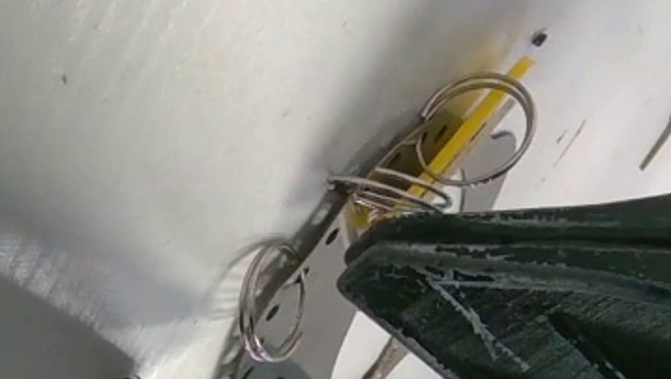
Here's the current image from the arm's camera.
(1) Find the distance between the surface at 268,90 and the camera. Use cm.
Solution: 13 cm.
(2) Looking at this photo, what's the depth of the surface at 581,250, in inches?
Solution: 6 in.
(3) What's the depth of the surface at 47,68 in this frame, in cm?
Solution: 9 cm.
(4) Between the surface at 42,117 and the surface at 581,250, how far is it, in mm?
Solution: 90 mm.
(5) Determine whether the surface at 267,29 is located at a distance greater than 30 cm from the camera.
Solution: No.
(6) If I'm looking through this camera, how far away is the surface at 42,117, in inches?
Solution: 4 in.
